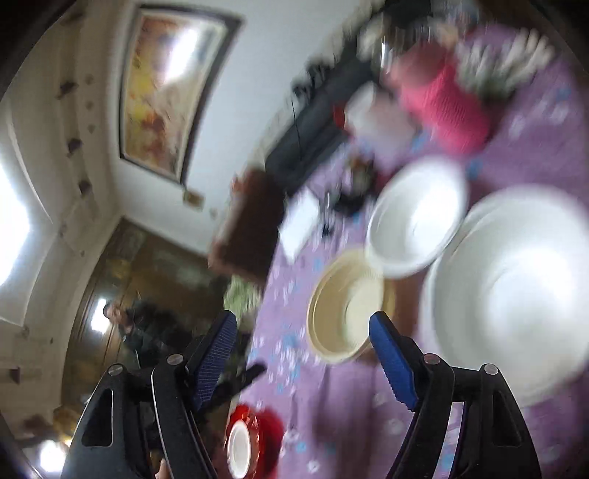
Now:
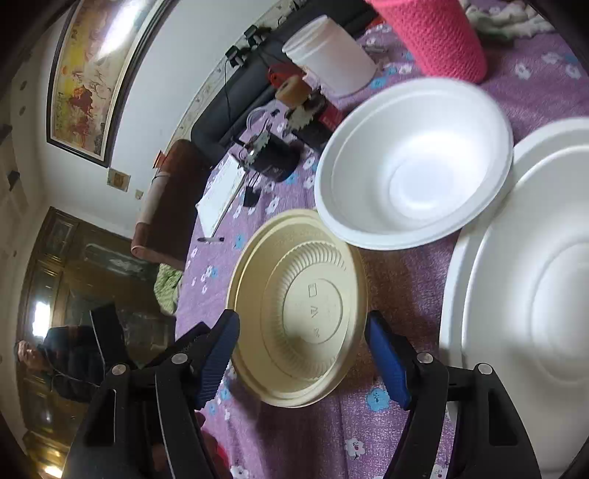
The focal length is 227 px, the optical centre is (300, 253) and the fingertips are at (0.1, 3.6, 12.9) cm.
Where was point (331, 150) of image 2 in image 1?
[378, 211]
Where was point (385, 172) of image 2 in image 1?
[411, 226]
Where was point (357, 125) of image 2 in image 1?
[393, 195]
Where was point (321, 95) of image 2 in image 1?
[374, 162]
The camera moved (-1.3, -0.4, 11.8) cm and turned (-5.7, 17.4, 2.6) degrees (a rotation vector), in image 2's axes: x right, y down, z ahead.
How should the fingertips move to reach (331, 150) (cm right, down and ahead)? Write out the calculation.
Match in image 1: (378, 211)
Lens distortion: too large to triangulate
Depth ≈ 15.2 cm
Right of the camera ≈ 2.3 cm
Down from the camera ≈ -7.5 cm
Offset = (right, down, depth) − fingertips = (2.3, -7.5, 15.2) − (0.1, 3.6, 12.9) = (2.2, -11.1, 2.3) cm
Between the fingers? no
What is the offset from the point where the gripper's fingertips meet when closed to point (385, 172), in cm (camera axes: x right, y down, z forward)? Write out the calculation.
Match in image 1: (411, 226)
Lens distortion: too large to triangulate
Depth ≈ 15.8 cm
Right of the camera ≈ 6.6 cm
Down from the camera ≈ -6.2 cm
Offset = (right, down, depth) − fingertips = (6.6, -6.2, 15.8) − (0.1, 3.6, 12.9) = (6.5, -9.8, 2.9) cm
Between the fingers? no
